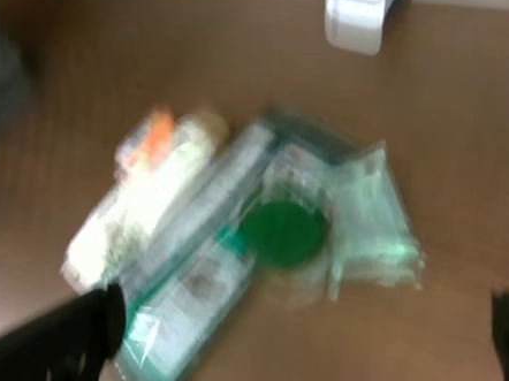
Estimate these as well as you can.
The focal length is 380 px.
(1) Which arrow key, right or left, moves a cursor on this image from the pale green wipes packet located at (375, 248) toward the green lid?
Solution: left
(2) Filling the blank in 'the pale green wipes packet located at (375, 248) is to the ___ of the green lid', which word makes it false, left or right?
Solution: left
